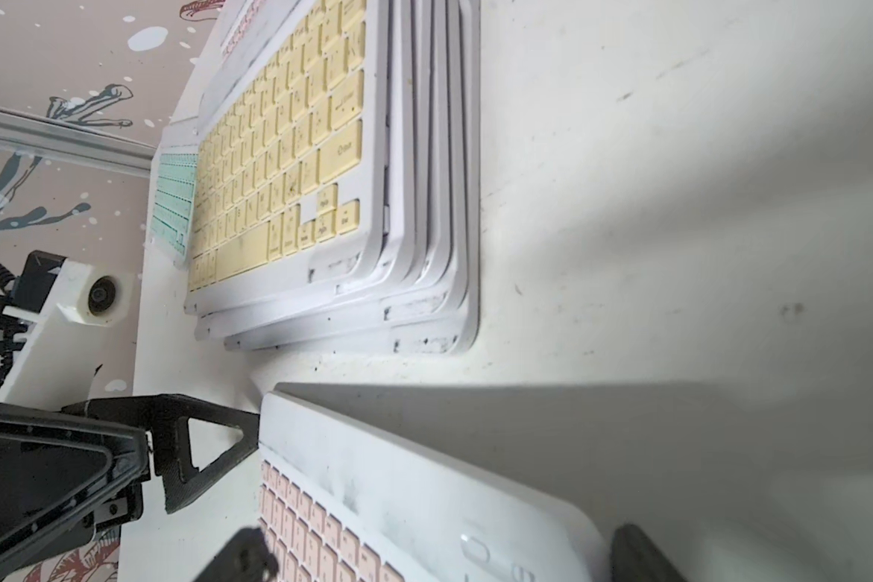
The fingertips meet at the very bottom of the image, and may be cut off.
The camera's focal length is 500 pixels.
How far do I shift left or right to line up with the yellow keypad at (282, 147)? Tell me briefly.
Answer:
Just about 7.1 cm to the left.
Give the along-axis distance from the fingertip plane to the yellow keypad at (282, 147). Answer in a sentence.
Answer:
That'd be 16.2 cm.
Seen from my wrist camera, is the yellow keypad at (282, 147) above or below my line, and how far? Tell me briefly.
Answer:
3.2 cm up in the wrist view.
